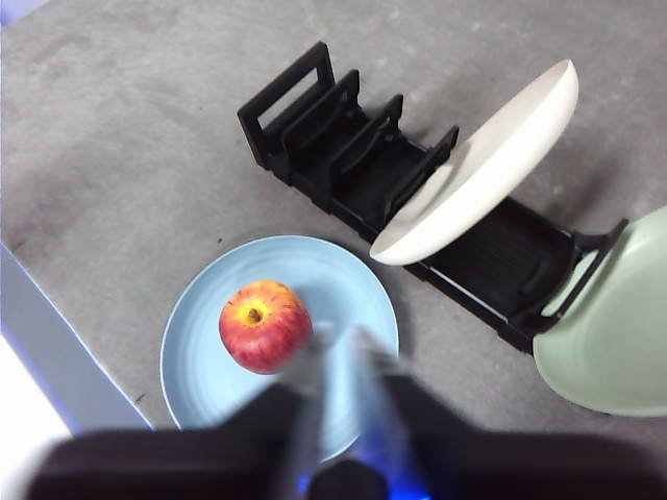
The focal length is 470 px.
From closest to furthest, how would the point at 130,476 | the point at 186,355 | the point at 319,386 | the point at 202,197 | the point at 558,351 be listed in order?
the point at 130,476, the point at 319,386, the point at 558,351, the point at 186,355, the point at 202,197

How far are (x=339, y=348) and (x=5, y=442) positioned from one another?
1.470 feet

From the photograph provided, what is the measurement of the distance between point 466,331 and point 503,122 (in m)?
0.177

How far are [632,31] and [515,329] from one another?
1.354 ft

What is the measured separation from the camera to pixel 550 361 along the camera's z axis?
1.158 feet

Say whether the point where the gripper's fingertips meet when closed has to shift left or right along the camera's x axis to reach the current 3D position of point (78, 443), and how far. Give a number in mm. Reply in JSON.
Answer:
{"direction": "left", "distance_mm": 31}

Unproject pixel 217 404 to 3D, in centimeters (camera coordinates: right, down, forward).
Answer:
(-10.3, 13.0, 39.2)

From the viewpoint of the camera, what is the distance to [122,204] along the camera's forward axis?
1.638 feet

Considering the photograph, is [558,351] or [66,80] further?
[66,80]

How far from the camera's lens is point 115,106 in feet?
1.856

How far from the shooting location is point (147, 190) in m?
0.506

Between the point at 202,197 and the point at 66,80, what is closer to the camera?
the point at 202,197

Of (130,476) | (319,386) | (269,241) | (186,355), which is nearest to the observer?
(130,476)

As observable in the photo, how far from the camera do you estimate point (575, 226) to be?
1.462 feet

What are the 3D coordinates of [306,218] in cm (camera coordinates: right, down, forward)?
(-3.5, -3.1, 47.5)

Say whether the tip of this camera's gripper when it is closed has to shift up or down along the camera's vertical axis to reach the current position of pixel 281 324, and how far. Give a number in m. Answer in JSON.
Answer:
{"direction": "down", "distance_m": 0.031}

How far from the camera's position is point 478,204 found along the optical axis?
0.279m

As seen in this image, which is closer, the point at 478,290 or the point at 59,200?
the point at 478,290

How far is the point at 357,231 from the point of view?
0.461m

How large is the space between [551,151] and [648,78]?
0.153 m

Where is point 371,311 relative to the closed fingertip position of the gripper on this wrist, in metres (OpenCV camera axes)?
(0.026, 0.030, 0.277)

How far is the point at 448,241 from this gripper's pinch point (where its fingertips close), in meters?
0.178

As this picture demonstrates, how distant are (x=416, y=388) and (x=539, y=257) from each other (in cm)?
37.5

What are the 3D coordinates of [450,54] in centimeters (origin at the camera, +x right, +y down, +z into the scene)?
(12.9, -23.1, 56.1)

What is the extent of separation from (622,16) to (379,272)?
17.48 inches

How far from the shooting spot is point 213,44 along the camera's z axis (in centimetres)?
60.2

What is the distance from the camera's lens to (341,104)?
48.8cm
